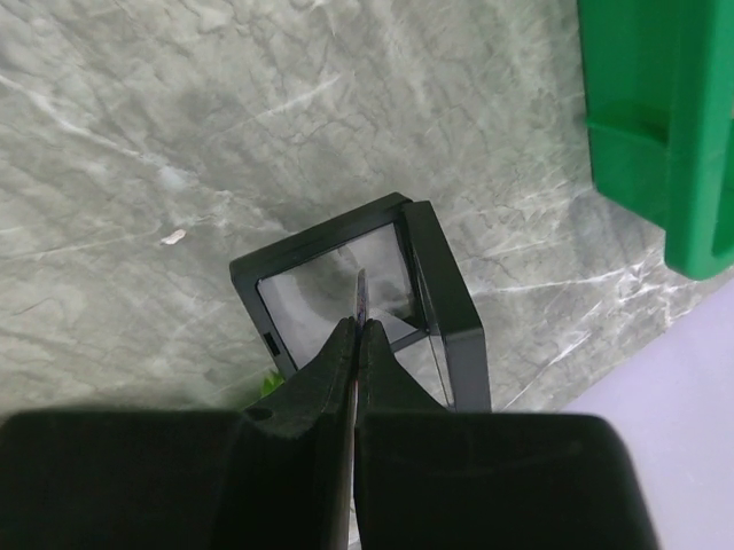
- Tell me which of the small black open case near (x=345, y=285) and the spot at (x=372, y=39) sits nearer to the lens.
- For the small black open case near (x=345, y=285) versus the spot at (x=372, y=39), closer to the camera is the spot at (x=372, y=39).
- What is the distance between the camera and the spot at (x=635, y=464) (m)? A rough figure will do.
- The picture puts the spot at (x=635, y=464) at a depth of 0.31 metres.
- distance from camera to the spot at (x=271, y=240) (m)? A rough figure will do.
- The camera sees the spot at (x=271, y=240) at a depth of 0.16 metres.
